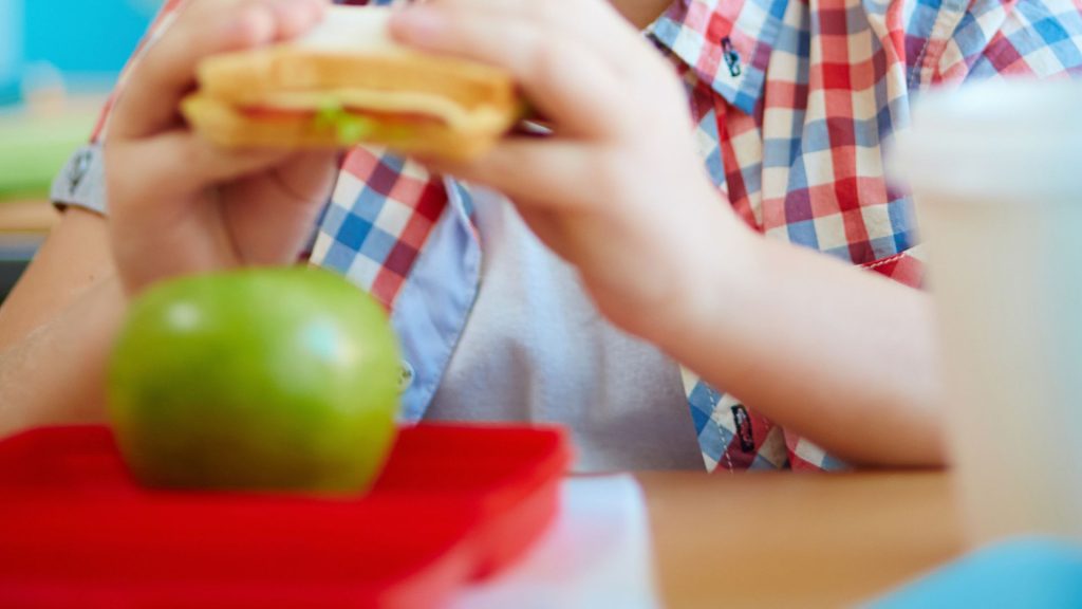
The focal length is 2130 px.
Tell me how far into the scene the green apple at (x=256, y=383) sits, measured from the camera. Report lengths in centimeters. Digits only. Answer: 61.9
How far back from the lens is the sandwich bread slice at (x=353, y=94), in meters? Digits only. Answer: 0.667
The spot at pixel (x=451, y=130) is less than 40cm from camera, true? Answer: No.
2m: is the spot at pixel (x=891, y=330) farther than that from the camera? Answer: No.
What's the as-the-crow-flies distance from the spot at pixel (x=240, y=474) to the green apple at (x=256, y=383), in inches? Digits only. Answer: 1.2
